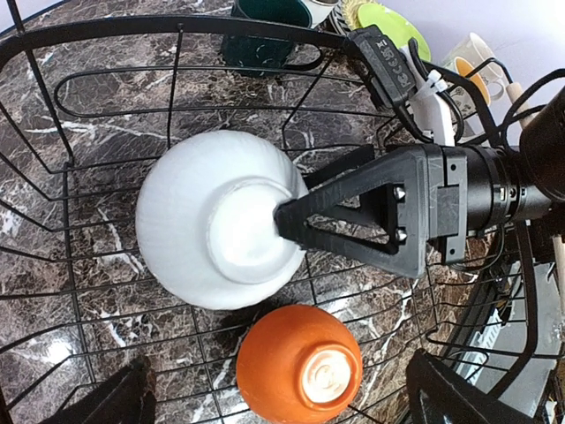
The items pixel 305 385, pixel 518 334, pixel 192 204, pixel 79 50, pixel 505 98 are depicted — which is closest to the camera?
pixel 192 204

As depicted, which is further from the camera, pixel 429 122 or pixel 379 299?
pixel 379 299

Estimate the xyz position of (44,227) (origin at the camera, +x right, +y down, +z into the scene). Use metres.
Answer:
(-0.199, 0.012, 0.209)

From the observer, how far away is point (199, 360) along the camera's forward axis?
0.247m

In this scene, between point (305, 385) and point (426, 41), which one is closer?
point (305, 385)

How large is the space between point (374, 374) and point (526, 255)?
216 millimetres

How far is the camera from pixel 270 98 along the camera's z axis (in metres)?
0.345

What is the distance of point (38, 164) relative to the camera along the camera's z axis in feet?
0.751

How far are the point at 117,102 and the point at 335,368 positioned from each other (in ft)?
1.058

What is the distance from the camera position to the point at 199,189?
0.496ft

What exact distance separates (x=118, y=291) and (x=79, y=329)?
5.0 cm

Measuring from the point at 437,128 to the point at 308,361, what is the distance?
179mm

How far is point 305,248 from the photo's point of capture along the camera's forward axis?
173 mm

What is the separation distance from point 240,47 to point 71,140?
0.671ft

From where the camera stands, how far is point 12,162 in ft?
0.714

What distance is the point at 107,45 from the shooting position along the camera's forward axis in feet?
0.924

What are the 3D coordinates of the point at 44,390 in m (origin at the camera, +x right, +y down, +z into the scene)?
(-0.207, 0.159, 0.184)

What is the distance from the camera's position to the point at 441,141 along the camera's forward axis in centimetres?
15.8

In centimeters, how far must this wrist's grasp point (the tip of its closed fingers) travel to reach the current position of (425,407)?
5.0

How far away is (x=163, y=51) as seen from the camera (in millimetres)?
307

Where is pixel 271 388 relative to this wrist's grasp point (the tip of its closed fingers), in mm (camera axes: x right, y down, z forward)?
(-5, 76, 108)

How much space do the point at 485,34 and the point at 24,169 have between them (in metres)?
0.769

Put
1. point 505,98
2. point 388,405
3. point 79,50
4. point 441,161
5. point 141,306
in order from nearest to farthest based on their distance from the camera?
point 441,161 → point 141,306 → point 79,50 → point 388,405 → point 505,98

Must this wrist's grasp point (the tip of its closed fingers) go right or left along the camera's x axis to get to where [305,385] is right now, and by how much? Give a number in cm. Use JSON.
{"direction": "right", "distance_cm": 2.0}

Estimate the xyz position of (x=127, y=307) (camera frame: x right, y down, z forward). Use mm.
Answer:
(-129, 83, 236)

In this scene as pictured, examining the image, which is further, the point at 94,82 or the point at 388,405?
the point at 388,405

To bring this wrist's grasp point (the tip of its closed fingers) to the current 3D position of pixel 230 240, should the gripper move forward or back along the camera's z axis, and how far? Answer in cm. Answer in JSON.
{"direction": "forward", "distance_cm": 5.7}
